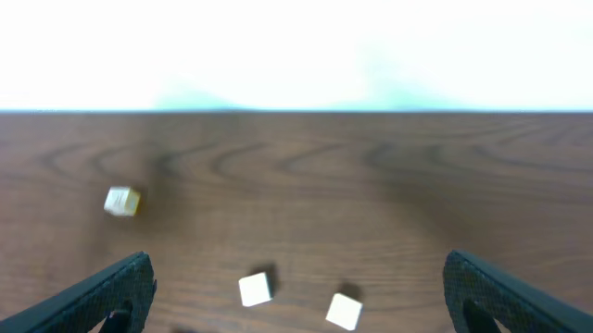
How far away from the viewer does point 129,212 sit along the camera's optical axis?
16.79 inches

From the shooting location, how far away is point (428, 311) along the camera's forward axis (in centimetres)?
35.9

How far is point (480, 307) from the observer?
0.073 meters

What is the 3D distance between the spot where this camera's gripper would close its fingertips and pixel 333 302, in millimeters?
281

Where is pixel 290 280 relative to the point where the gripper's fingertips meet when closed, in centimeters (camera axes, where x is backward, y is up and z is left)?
(-29.0, -11.4, 0.4)

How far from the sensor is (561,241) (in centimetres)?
38.8

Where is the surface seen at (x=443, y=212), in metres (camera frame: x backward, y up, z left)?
(-0.416, -0.066, -0.208)

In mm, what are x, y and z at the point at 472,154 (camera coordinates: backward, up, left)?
(-457, 17, -273)

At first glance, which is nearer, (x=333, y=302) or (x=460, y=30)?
(x=333, y=302)

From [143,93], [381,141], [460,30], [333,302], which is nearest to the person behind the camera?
[333,302]

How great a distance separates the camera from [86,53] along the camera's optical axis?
0.446 m

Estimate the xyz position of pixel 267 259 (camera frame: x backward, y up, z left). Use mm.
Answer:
(-399, -126, 35)

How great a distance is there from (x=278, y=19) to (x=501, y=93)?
1.211 ft

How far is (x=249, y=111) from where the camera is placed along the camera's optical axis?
1.705ft

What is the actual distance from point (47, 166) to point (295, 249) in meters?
0.430

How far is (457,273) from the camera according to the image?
3.32 inches

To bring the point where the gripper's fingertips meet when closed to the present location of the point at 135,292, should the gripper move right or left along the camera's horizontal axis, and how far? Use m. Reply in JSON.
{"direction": "left", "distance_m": 0.047}

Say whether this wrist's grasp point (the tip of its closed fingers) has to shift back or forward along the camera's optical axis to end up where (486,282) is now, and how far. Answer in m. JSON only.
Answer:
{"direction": "back", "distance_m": 0.023}

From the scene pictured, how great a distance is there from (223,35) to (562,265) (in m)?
0.533

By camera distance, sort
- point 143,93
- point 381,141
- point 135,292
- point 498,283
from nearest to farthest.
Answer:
point 498,283 → point 135,292 → point 381,141 → point 143,93

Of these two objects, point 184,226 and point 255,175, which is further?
point 255,175

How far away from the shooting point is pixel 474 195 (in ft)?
1.395

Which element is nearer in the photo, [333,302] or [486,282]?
[486,282]

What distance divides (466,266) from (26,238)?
565 millimetres

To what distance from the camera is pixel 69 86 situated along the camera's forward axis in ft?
1.658

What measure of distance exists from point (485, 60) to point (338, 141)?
0.790ft
